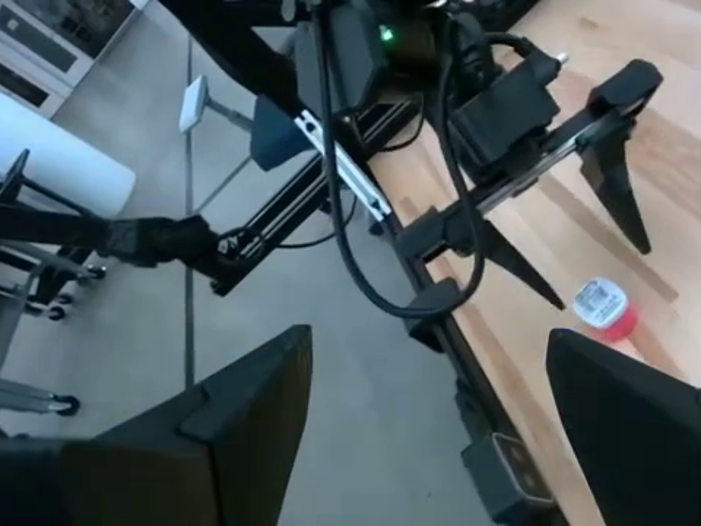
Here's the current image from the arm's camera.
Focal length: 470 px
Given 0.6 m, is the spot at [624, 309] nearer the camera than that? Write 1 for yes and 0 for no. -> 1
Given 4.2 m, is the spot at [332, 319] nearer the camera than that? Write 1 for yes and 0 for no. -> 1
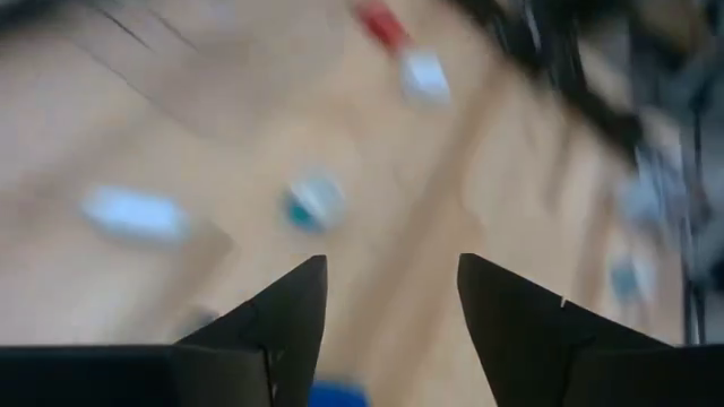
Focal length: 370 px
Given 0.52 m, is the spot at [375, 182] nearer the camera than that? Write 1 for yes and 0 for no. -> 1
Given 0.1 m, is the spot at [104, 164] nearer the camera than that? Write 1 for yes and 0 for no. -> 0
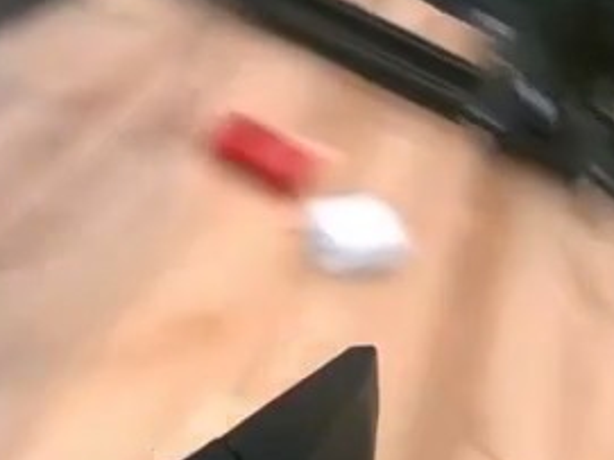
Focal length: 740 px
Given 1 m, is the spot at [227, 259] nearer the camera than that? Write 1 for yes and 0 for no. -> 1
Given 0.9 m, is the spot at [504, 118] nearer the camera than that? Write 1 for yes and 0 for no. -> 1
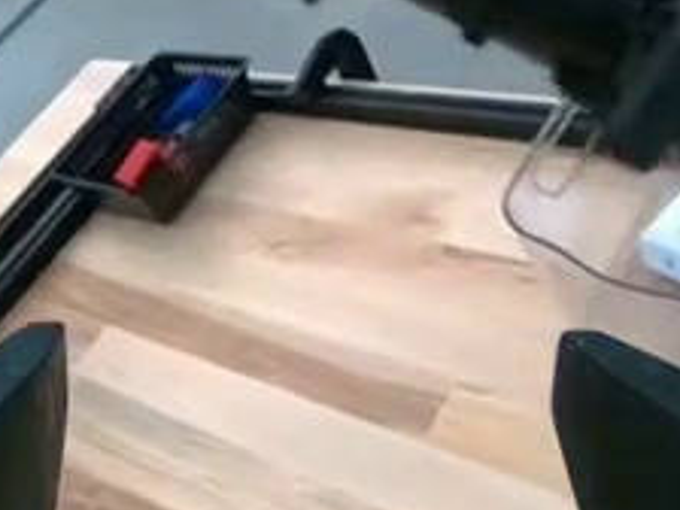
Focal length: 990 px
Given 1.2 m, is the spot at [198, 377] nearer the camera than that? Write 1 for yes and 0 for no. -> 1
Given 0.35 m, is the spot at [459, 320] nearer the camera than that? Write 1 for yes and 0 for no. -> 0
